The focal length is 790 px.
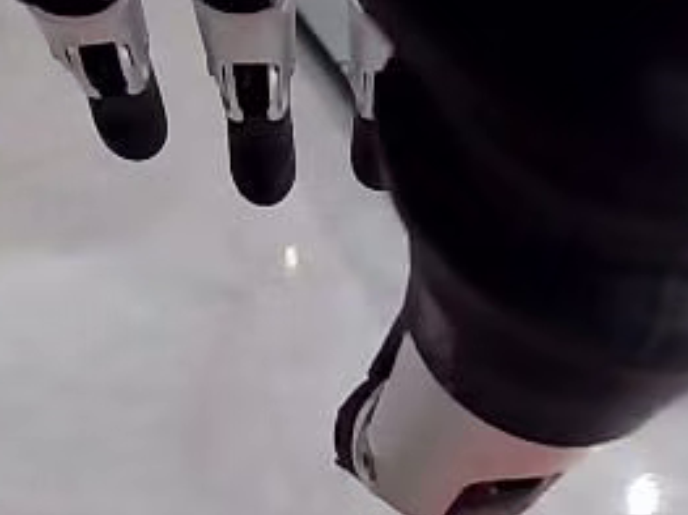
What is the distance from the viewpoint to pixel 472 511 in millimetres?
106

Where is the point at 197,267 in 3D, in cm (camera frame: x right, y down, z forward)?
(-4.8, 0.4, 25.8)

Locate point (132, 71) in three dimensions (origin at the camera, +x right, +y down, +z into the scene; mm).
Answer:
(-41, -36, 157)

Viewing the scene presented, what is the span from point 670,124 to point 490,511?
0.227ft

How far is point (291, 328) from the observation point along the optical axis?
0.807 ft

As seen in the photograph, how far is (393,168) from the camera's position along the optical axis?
7.3cm

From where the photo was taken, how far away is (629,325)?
0.222 feet

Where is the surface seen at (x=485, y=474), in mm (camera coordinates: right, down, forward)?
(17, 27, 96)

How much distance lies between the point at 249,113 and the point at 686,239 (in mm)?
122

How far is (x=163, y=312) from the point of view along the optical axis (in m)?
0.24

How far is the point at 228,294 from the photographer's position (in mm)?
252

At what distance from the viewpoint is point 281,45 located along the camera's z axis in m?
0.15

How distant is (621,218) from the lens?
59 millimetres

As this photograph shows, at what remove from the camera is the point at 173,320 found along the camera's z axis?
0.24 m

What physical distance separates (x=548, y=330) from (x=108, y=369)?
0.581ft
